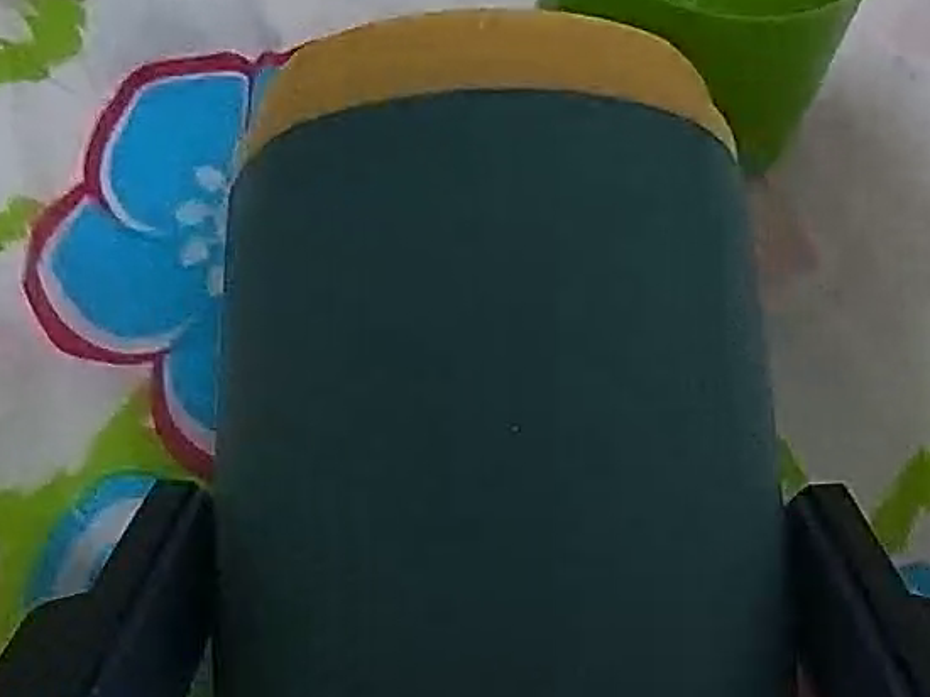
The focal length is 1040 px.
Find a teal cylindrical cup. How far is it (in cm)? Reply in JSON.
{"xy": [503, 589], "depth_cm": 8.9}
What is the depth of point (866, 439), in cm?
15.1
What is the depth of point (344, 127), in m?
0.11
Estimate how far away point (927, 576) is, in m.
0.14
